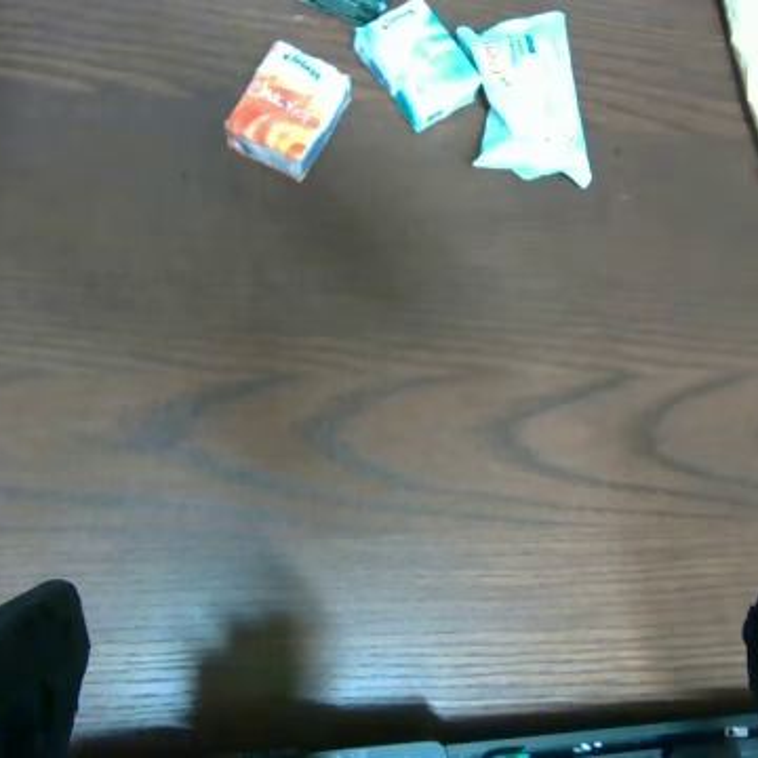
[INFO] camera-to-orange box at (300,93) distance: 0.421 m
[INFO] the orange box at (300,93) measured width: 0.055 m
